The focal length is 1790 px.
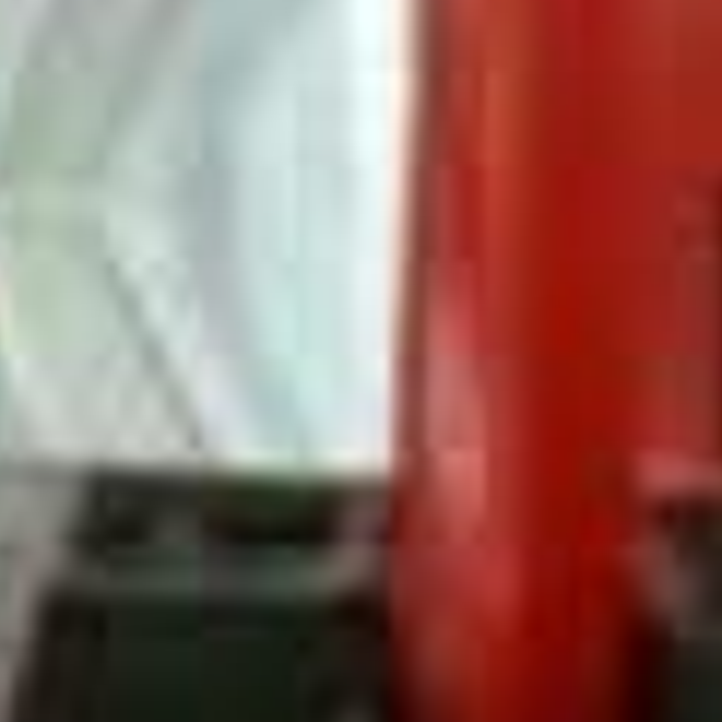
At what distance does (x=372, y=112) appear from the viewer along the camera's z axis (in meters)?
0.109

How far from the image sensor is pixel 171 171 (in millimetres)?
160

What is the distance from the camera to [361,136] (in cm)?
11.1

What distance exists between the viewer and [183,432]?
15.2 centimetres

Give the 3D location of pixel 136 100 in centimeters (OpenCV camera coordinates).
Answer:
(-2.0, -2.3, 15.7)

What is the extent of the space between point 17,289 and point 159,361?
0.054 ft

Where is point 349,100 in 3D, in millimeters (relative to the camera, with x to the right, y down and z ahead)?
(-1, -20, 135)

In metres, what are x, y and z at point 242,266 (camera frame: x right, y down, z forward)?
(-0.010, -0.008, 0.159)

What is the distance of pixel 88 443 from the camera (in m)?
0.150

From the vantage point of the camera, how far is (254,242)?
15.6 centimetres

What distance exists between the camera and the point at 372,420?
0.137m

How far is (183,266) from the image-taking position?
161mm

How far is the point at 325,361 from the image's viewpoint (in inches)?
5.68
